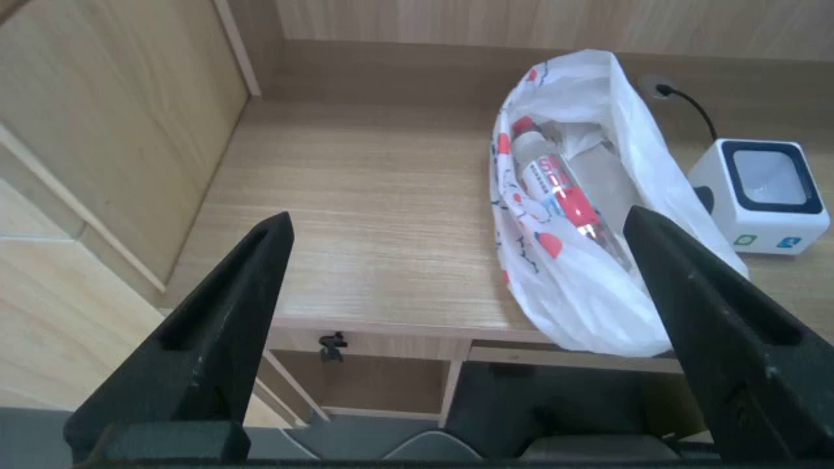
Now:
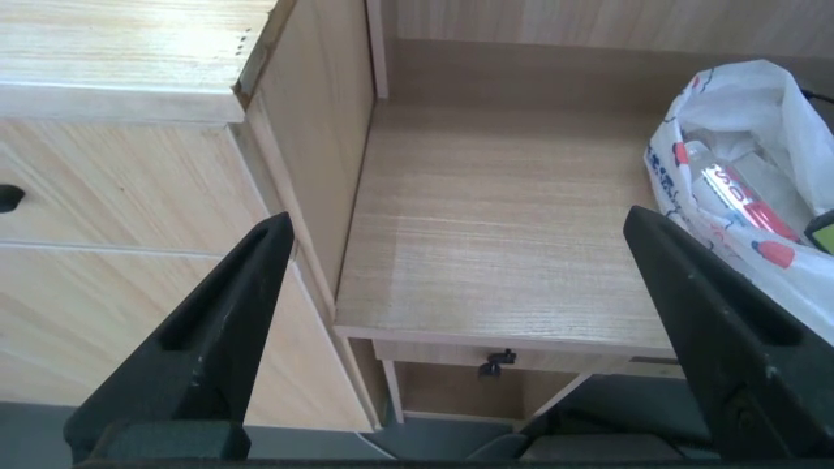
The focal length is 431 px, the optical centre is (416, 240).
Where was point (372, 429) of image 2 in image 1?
[290, 425]
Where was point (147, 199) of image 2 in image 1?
out of view
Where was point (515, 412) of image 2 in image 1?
[433, 406]
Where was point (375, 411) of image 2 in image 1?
[289, 406]
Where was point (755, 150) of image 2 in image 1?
[603, 141]
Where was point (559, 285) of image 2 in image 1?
[385, 270]
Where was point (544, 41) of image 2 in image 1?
[424, 40]
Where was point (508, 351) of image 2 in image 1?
[338, 333]
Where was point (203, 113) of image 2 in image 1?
out of view
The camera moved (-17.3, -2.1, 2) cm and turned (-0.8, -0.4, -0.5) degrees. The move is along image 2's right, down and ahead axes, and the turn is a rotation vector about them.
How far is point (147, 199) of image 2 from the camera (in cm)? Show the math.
Match in image 1: out of view, so can't triangulate
Depth by eye ≈ 25.9 cm
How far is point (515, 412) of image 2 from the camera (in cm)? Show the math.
Match in image 1: (433, 406)
Lens distortion: small
With the camera's turn undone = (433, 406) rotated by (0.8, 0.4, 0.5) degrees = (435, 399)
Disparity in x = 435 - 515 = -80 px
Pixels from centre = 435 - 416 = 19 px
Depth = (focal length × move right - pixels from centre × move ahead) / disparity = (431 × (-17.3) - 19 × 2) / (-80) = (-7456.3 - 38) / (-80) = -7494.3 / (-80) = 93.7 cm
